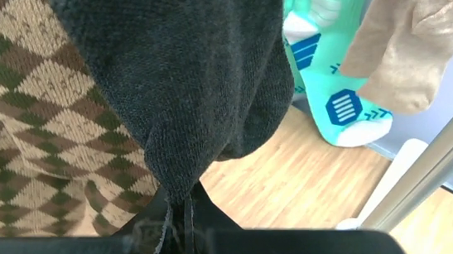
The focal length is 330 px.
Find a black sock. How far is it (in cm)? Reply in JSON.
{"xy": [175, 27], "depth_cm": 9.8}
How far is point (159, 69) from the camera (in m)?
0.103
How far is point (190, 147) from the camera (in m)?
0.115
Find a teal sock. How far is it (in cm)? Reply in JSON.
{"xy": [322, 24], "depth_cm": 42.1}
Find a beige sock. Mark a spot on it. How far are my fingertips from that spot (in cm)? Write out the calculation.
Where the fingertips would meet: pixel (182, 185), depth ~ 14.9 cm
Beige sock: pixel (390, 2), depth ~ 31.1 cm
Forward = object depth - fingertip depth = 31.1 - 14.9 = 16.2 cm
Right of the fingertips ~ 19.8 cm
Down from the fingertips ~ -15.7 cm
Straight-line distance = sqrt(forward**2 + right**2 + down**2) = sqrt(16.2**2 + 19.8**2 + (-15.7)**2) = 30.0 cm
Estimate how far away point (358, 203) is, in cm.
40.8
